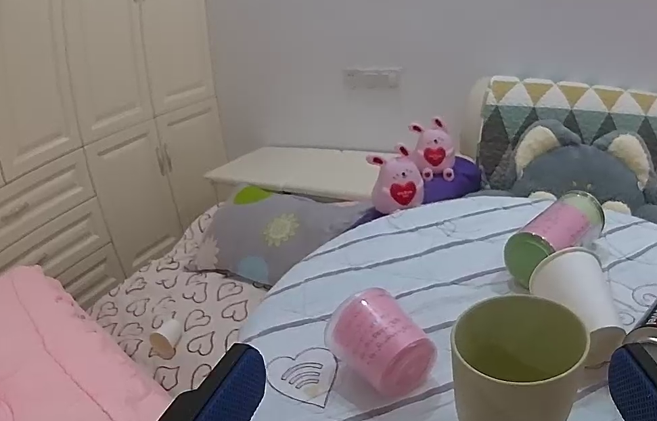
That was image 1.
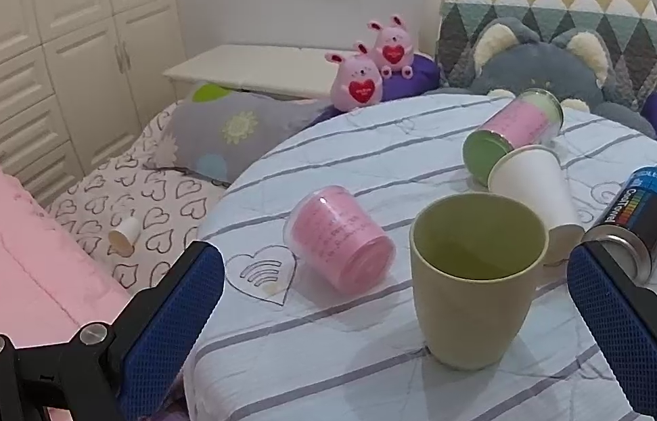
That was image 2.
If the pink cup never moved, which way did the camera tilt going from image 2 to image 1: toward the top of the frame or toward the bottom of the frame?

toward the top of the frame

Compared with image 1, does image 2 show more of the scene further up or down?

down

